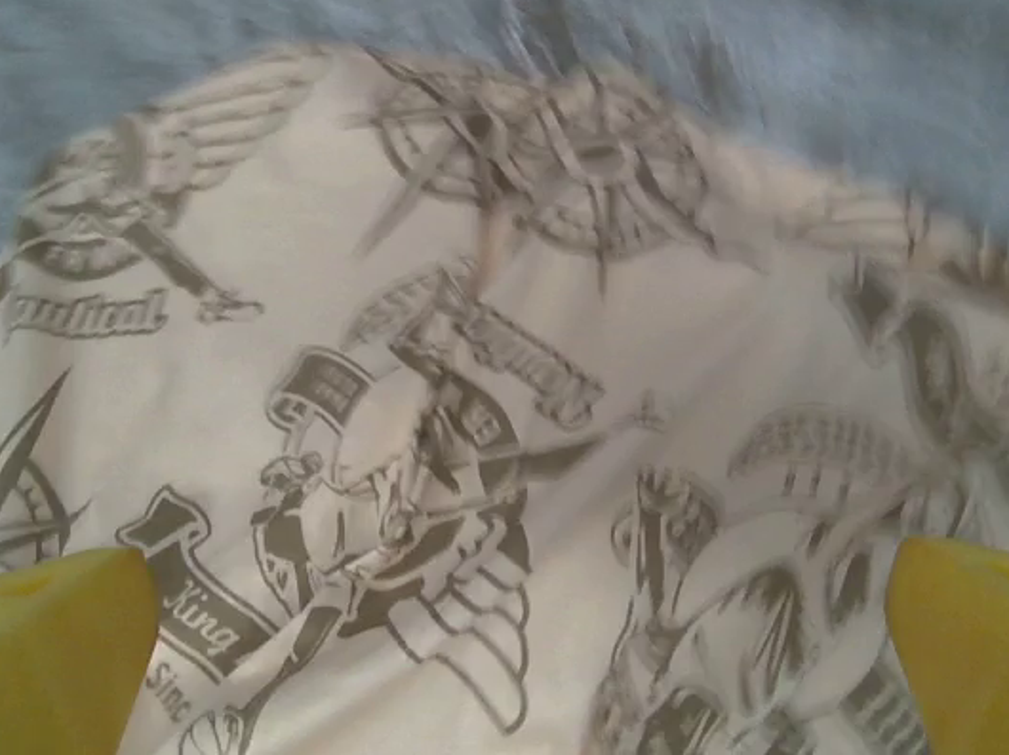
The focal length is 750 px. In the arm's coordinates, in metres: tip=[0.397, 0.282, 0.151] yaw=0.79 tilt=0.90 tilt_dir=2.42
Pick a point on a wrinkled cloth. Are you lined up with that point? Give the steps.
Wrinkled cloth: pixel (895, 12)
Where the gripper would land, going straight down: (557, 623)
Error right in the image ≈ 0.133 m
Error up in the image ≈ 0.204 m
Image right, in the arm's axes = (cos(yaw), sin(yaw)) = (cos(0.79), sin(0.79)) = (0.704, 0.710)
Image up, in the arm's axes = (-sin(yaw), cos(yaw)) = (-0.710, 0.704)
Move = error right * image right + error up * image up = 0.133 * (0.704, 0.710) + 0.204 * (-0.710, 0.704) = (-0.051, 0.238) m
Goal = tip + move = (0.397, 0.282) + (-0.051, 0.238) = (0.346, 0.520) m
Distance to move = sqrt((-0.051)^2 + 0.238^2) = 0.243 m
Lined up (within 0.02 m)? 0.243 >= 0.02, so no
